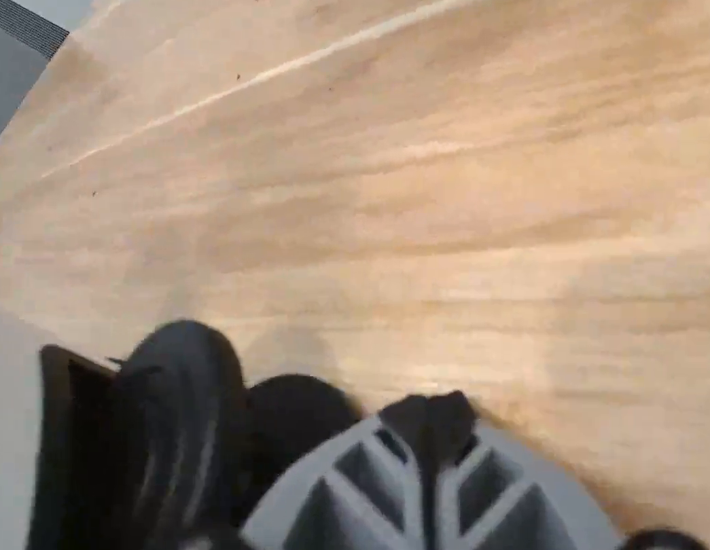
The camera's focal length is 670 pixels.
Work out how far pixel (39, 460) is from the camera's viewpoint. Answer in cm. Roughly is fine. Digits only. 11
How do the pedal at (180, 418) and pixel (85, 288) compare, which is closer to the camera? pedal at (180, 418)
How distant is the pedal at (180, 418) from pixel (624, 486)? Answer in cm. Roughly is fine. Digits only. 7
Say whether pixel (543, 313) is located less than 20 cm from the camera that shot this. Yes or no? Yes.
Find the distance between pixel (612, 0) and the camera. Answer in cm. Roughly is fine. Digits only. 15
